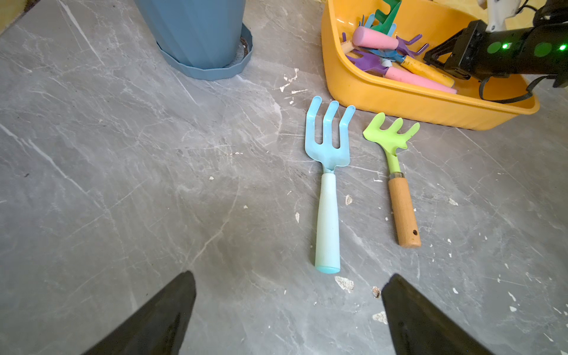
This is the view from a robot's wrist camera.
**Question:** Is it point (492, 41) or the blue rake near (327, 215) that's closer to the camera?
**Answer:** The blue rake near (327, 215).

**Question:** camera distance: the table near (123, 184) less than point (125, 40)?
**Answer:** Yes.

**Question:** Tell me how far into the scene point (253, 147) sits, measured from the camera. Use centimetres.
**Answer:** 25.4 centimetres.

